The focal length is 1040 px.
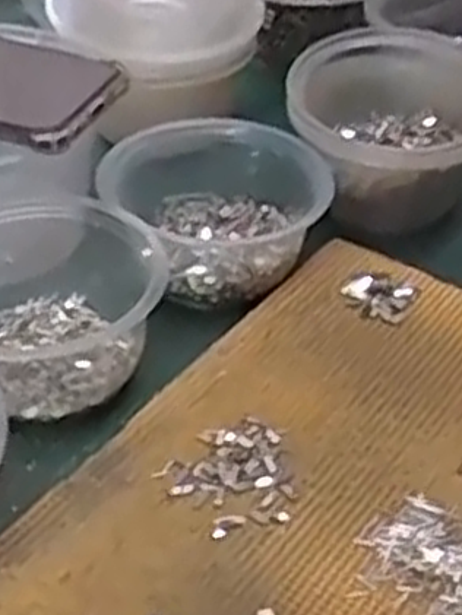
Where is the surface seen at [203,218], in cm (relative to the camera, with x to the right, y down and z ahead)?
(-1.4, -4.8, 57.7)

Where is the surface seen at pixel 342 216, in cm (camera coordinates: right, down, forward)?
(6.3, -5.1, 59.2)

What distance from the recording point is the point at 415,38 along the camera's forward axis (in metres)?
0.595

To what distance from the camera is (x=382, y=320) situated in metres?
0.512

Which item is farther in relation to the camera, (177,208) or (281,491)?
(177,208)

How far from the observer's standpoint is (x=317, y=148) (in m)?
0.548

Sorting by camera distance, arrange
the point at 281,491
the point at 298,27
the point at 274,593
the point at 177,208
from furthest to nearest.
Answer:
1. the point at 298,27
2. the point at 177,208
3. the point at 281,491
4. the point at 274,593

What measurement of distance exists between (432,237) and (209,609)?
29.1 centimetres

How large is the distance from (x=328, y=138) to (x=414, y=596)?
0.254 m

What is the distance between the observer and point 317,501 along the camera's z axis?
422mm

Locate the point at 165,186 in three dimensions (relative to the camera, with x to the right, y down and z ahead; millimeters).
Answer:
(-35, -66, 583)

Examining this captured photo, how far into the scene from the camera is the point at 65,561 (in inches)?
15.94

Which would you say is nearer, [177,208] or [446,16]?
[177,208]

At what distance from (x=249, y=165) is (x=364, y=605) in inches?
10.49

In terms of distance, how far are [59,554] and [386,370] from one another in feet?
0.579

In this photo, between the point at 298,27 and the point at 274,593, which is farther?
the point at 298,27

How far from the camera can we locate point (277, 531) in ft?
1.348

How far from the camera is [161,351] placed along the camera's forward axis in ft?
1.682

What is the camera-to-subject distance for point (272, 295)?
1.725 ft

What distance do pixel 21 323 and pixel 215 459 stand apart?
4.89 inches

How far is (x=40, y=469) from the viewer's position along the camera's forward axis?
0.452 m

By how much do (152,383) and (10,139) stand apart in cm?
13.0

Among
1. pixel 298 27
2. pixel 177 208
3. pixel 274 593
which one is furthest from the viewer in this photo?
pixel 298 27
